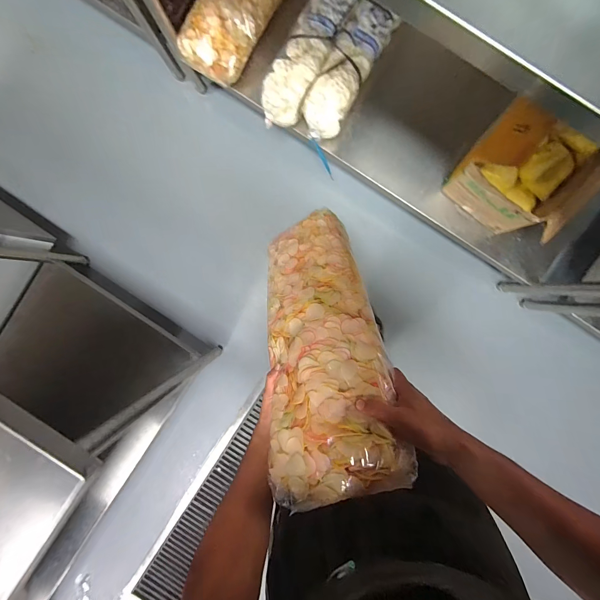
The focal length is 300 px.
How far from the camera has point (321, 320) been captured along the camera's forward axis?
1.570ft

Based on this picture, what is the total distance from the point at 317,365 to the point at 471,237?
903 millimetres

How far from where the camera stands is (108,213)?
144.2cm

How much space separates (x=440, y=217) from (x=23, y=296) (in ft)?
4.887

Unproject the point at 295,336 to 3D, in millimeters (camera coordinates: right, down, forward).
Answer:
(-8, 59, 493)

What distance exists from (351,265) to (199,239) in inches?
48.39

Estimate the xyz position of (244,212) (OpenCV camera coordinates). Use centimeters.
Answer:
(-28.6, -45.2, 156.0)

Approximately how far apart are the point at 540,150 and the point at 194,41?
1066 millimetres

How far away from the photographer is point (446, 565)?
1.514 feet

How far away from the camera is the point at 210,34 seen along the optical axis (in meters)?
0.904

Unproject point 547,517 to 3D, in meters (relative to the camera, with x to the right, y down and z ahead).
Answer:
(0.255, 0.225, 0.313)

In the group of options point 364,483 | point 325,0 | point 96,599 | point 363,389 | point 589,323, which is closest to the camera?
point 364,483

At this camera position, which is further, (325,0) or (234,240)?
(234,240)

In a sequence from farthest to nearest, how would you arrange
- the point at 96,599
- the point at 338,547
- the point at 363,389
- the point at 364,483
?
the point at 96,599 > the point at 338,547 > the point at 363,389 > the point at 364,483

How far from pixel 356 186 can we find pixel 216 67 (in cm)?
58.8

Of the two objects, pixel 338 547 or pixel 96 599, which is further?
pixel 96 599

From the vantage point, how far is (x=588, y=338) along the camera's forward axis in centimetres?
112.8

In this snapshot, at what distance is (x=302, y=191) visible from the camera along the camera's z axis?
1.411 m

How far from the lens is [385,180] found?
1.055 m

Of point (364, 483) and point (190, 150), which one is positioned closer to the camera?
point (364, 483)

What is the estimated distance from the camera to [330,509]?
0.492 m

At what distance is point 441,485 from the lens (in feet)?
1.664

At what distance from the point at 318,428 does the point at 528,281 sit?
0.997 meters
